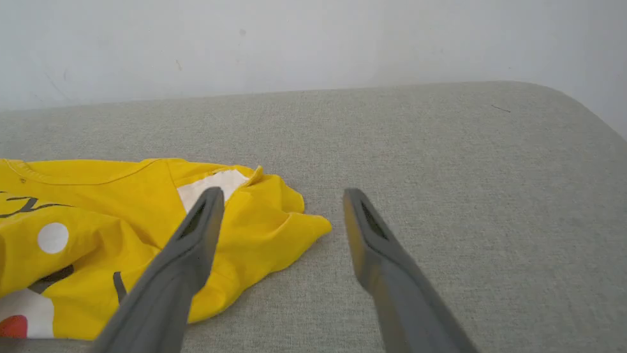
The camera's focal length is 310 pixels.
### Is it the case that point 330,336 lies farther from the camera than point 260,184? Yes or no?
No

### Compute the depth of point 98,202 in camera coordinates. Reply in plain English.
From the look of it, point 98,202 is 240 millimetres from the camera.

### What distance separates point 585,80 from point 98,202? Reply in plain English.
Between point 585,80 and point 98,202, the distance is 709 millimetres.

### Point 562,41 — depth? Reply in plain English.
Relative to the camera, point 562,41 sits at a depth of 503 millimetres.

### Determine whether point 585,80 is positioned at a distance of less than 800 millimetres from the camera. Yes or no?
Yes

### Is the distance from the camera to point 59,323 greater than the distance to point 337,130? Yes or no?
No

